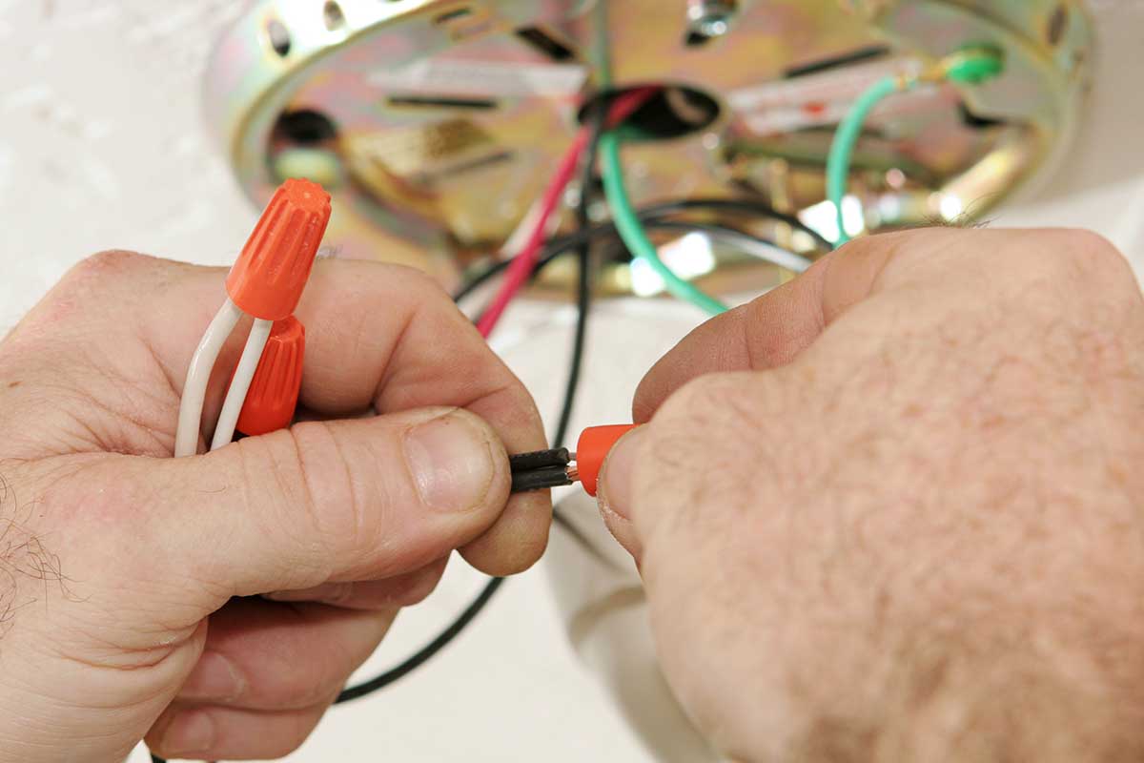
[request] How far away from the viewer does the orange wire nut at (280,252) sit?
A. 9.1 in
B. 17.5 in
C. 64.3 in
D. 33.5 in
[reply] A
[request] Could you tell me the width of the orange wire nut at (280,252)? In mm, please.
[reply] 11 mm
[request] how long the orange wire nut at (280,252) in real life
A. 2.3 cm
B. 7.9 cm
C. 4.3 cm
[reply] A
